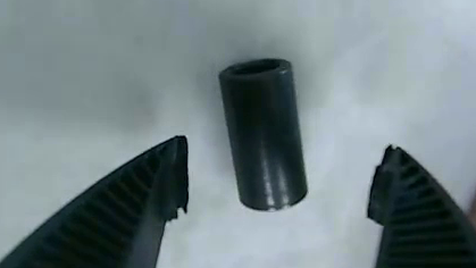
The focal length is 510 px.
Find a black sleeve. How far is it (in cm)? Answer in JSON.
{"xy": [262, 133], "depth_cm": 12.3}
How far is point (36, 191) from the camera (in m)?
0.133
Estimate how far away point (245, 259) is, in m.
0.150
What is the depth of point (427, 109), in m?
0.150
